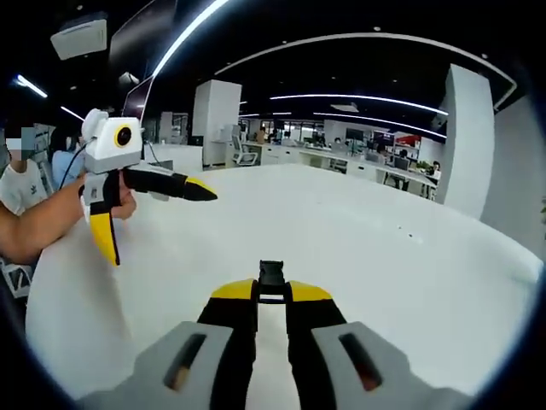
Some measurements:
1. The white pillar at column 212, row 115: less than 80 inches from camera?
nope
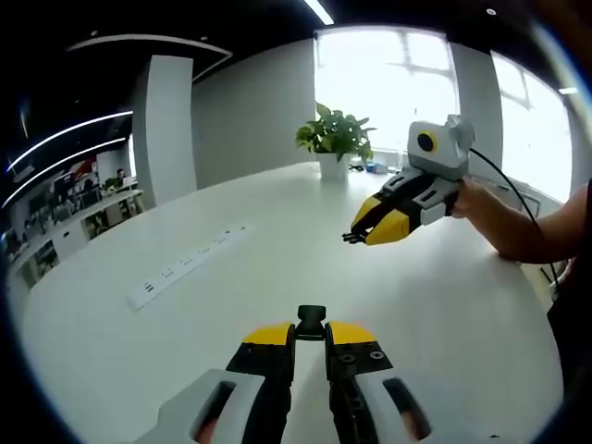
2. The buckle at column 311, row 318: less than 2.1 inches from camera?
nope
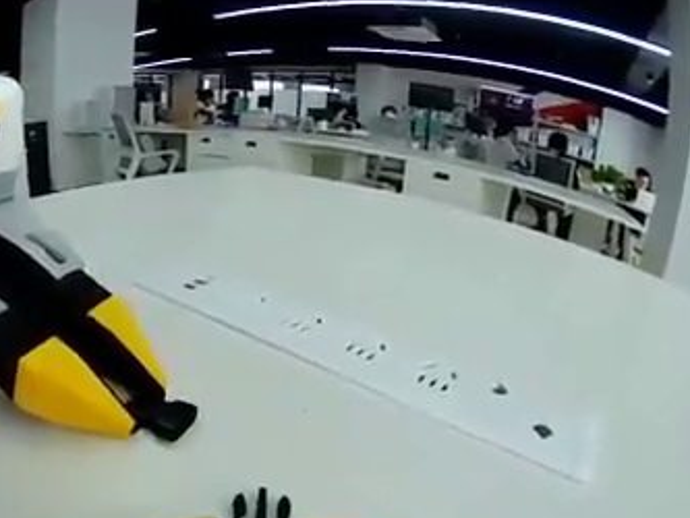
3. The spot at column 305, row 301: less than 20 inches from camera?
yep
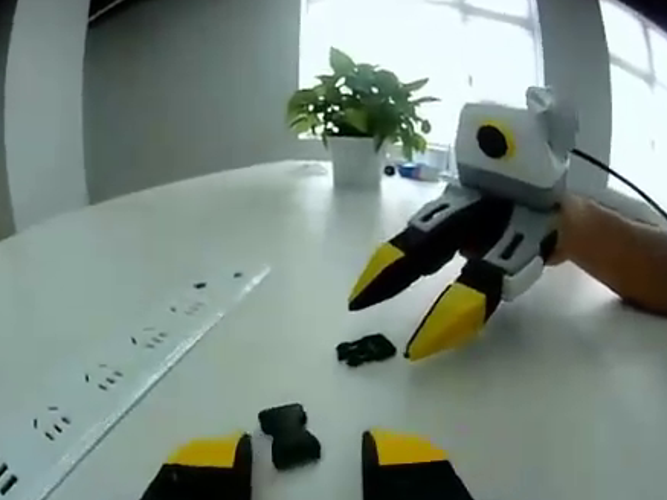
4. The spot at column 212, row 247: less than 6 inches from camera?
nope
